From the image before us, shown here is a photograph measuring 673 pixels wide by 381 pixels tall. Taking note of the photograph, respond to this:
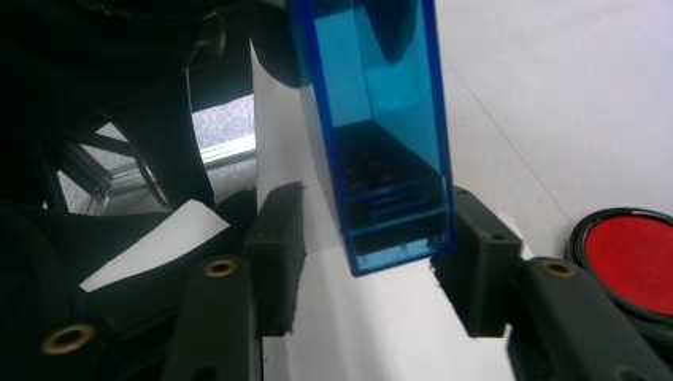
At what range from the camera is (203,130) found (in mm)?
1402

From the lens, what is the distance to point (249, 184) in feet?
3.819

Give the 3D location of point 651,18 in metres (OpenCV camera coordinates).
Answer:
(0.288, -0.157, 0.314)

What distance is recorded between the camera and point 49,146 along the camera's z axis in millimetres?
1130

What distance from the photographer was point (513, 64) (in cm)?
31.2

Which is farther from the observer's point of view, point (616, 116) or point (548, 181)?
point (616, 116)

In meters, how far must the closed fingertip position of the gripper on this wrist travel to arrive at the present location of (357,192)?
0.027

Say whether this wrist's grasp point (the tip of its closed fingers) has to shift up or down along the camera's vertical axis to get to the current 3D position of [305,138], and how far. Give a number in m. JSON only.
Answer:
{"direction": "up", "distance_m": 0.052}

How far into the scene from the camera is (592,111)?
260 mm

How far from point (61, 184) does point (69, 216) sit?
1203 mm

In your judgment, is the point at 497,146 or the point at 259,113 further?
the point at 259,113

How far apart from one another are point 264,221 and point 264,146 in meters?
0.237

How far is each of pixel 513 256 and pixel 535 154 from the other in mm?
208

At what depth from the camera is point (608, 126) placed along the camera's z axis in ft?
0.816

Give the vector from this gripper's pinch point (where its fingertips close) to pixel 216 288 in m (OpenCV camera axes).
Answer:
(-0.031, 0.012, -0.049)

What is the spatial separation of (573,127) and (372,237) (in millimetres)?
242

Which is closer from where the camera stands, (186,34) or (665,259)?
(665,259)

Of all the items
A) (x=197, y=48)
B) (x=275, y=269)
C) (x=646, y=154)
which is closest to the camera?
(x=275, y=269)

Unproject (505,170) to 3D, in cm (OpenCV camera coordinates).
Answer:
(11.9, -1.3, 24.1)

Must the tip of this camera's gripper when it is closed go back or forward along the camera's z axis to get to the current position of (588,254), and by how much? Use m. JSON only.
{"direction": "forward", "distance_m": 0.071}

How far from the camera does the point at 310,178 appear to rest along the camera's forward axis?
0.899 ft

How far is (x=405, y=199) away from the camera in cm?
8.7

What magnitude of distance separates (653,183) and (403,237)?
226 millimetres

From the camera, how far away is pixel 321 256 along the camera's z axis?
22.7 cm

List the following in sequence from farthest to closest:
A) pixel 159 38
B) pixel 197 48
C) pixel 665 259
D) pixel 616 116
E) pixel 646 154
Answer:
pixel 197 48
pixel 159 38
pixel 616 116
pixel 646 154
pixel 665 259

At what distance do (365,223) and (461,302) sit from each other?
0.029 meters

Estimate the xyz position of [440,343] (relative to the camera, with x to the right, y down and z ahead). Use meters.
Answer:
(0.055, 0.081, 0.181)
